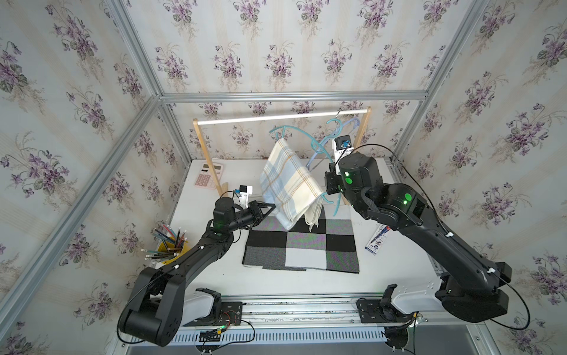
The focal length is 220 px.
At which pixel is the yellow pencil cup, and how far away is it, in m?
(164, 243), 0.802 m
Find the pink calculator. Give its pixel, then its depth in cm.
(204, 179), 111.7 cm
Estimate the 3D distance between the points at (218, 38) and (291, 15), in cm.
28.3
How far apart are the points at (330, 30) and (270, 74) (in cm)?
28.3
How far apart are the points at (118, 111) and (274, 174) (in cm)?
59.1
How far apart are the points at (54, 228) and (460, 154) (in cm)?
130.9
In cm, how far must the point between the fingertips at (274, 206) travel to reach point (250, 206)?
11.0
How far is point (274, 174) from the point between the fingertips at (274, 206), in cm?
11.7
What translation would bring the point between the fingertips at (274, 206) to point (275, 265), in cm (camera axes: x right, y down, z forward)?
0.1, 23.7, 4.8
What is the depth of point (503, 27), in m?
0.678
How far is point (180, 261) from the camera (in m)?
0.497
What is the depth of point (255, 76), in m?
0.936
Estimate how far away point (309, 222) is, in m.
0.786
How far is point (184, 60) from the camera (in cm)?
87.2
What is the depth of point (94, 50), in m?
0.653
